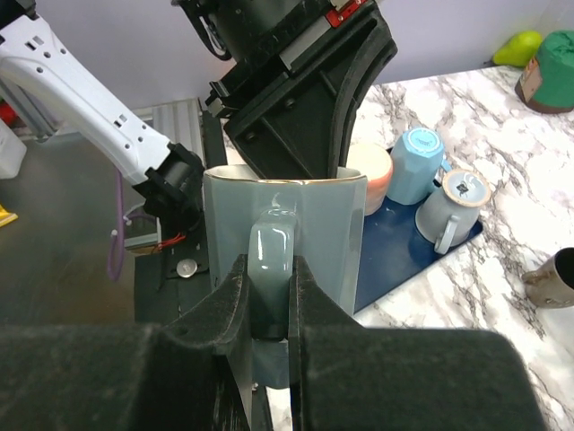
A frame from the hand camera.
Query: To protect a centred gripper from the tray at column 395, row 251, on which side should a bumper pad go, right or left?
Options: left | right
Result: right
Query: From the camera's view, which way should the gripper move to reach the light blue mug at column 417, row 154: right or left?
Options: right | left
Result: right
